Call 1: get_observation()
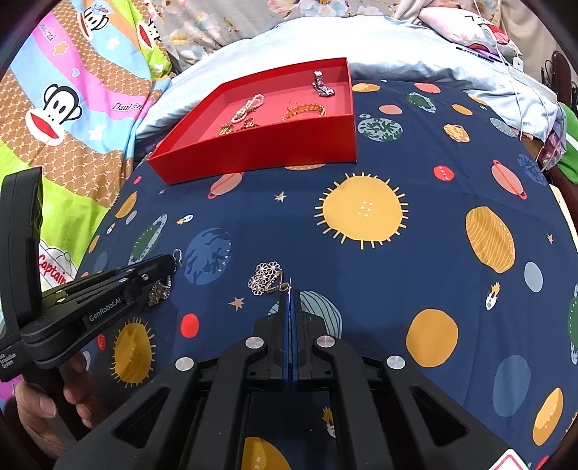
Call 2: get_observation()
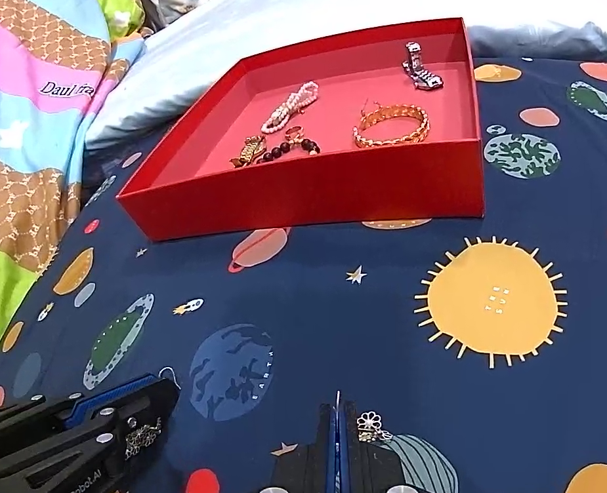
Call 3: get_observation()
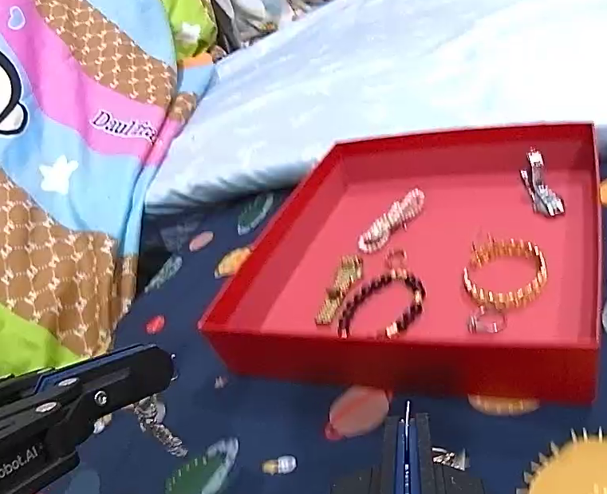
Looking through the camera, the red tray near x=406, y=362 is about 24.7 cm away.
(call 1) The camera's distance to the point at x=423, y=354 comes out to 10.0 cm.
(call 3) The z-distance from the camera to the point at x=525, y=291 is 28.4 cm.
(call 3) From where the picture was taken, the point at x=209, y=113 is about 77.1 cm away.
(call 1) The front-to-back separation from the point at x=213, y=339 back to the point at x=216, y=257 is 3.6 cm.
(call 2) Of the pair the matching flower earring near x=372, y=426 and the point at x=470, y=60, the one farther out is the point at x=470, y=60.
